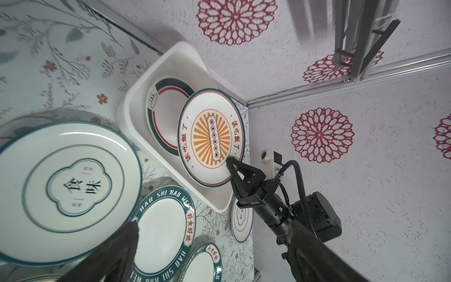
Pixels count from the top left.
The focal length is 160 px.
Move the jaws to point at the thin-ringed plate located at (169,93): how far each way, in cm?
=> 10.1 left, 1.5 up
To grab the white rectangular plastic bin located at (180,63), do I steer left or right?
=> left
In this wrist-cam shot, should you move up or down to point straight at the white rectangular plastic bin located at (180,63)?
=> up
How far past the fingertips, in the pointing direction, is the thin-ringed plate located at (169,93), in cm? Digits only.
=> 30.1
